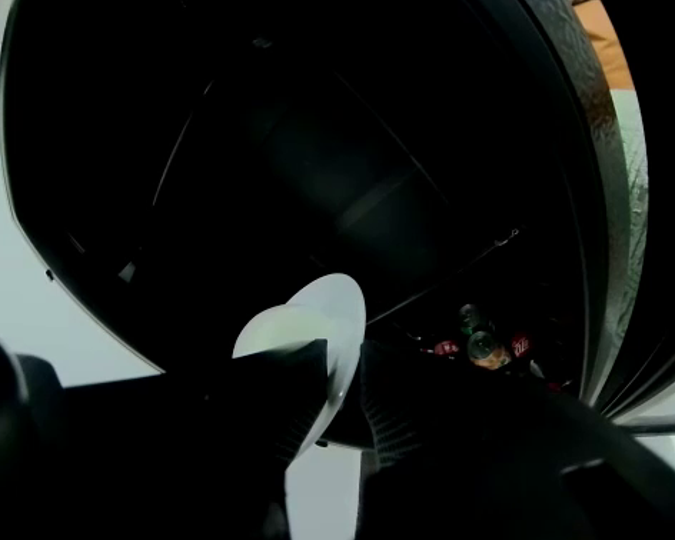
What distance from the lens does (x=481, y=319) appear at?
365 millimetres

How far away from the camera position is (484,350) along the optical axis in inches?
12.81

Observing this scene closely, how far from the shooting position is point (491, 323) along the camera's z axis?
1.159ft

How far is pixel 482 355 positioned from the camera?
1.065 feet

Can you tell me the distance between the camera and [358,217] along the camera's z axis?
340 millimetres

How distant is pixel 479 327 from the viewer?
358 mm

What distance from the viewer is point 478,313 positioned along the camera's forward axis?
374 mm

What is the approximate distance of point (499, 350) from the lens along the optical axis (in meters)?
0.324
